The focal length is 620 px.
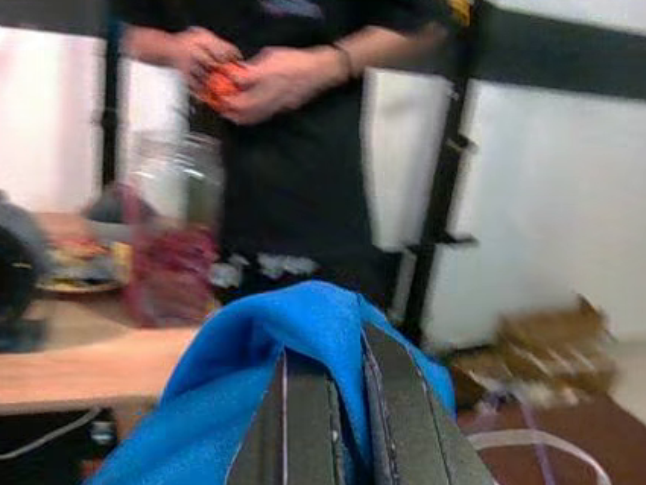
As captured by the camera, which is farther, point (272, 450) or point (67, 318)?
point (67, 318)

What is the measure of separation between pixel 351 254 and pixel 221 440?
0.868 metres

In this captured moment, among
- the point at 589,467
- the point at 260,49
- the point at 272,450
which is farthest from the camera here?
the point at 260,49

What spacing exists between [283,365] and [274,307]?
1.7 cm

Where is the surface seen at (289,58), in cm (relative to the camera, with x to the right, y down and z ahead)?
(-5.0, -26.9, 90.5)

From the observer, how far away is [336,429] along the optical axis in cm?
7.6

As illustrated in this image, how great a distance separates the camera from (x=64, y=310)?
0.870 metres

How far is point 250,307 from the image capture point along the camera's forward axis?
0.368 ft

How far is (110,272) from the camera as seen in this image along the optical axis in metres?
0.936

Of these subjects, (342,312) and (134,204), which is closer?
(342,312)

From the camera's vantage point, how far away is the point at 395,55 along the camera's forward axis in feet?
3.258

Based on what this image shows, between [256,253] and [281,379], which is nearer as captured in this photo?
[281,379]

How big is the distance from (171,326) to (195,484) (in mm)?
782

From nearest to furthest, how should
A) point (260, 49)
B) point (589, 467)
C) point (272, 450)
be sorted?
point (272, 450) → point (589, 467) → point (260, 49)

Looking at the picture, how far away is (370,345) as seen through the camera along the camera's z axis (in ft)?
0.297

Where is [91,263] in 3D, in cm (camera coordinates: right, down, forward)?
(-35.8, 3.2, 93.2)

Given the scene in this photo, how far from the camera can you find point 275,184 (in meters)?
0.953

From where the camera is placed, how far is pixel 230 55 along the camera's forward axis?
3.005 feet

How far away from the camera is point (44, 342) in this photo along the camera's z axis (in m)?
0.784

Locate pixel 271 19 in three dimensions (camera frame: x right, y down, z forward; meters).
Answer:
(-0.081, -0.345, 0.955)

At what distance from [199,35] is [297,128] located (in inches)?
7.93

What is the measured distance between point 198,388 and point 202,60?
84.9 centimetres

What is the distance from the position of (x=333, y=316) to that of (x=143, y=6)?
104.2 centimetres
